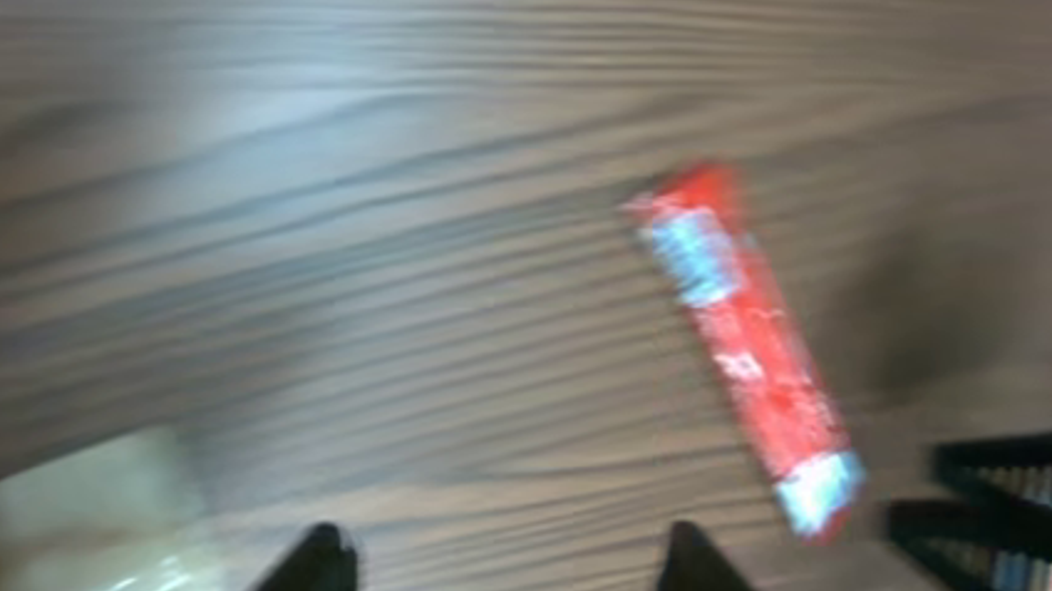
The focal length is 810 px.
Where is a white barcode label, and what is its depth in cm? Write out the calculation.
Position in the image: (688, 242)
Edge pixels: (676, 217), (718, 302)
Size in pixels = √((718 − 676)² + (302 − 217)²) = 95 px
Actual size ≈ 3.6 cm
Depth = focal length × actual size ÷ size in pixels = 810 × 3.6 ÷ 95 = 30.7 cm
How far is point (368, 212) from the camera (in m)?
0.238
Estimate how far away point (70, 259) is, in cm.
20.9
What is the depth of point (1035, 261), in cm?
36.0
